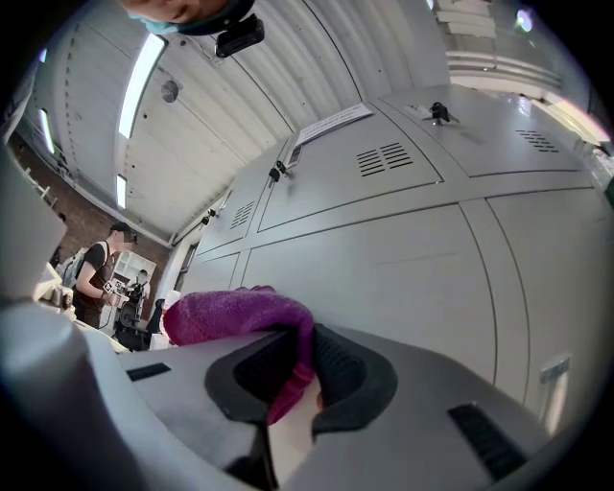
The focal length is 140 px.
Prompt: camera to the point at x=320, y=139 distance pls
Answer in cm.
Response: 29.0 cm.

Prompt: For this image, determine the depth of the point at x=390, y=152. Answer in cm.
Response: 15.8 cm.

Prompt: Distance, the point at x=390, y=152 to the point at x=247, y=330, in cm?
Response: 25.1 cm.

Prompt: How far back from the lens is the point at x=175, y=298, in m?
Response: 1.042 m.

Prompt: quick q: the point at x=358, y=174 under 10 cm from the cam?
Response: No.

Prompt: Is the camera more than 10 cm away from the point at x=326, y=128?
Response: Yes.

